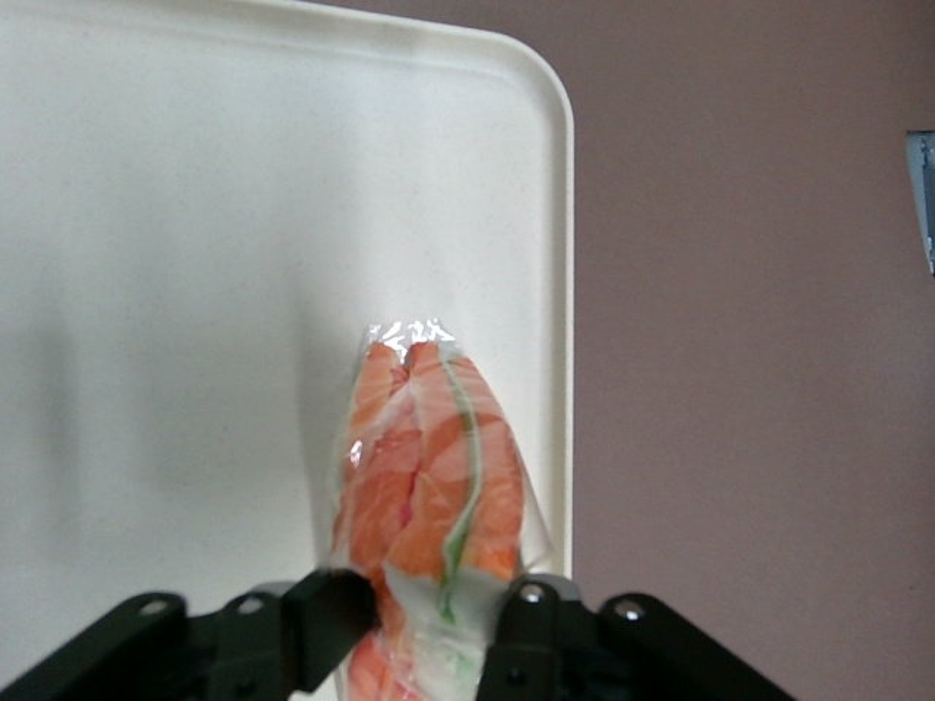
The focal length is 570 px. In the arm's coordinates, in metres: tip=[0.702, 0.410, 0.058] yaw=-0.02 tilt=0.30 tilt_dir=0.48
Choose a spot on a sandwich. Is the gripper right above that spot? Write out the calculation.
Sandwich: pixel (433, 482)
Spot straight below the gripper: (438, 544)
Error right in the picture ≈ -0.004 m
Error up in the picture ≈ 0.022 m
Picture right, in the arm's axes = (cos(yaw), sin(yaw)) = (cos(-0.02), sin(-0.02)) = (1.000, -0.020)
Picture up, in the arm's axes = (-sin(yaw), cos(yaw)) = (0.020, 1.000)
Move = error right * picture right + error up * picture up = -0.004 * (1.000, -0.020) + 0.022 * (0.020, 1.000) = (-0.004, 0.022) m
Target = tip + move = (0.702, 0.410) + (-0.004, 0.022) = (0.698, 0.432) m
Length of the move = sqrt((-0.004)^2 + 0.022^2) = 0.022 m
Lined up (within 0.02 m)? 0.022 >= 0.02, so no
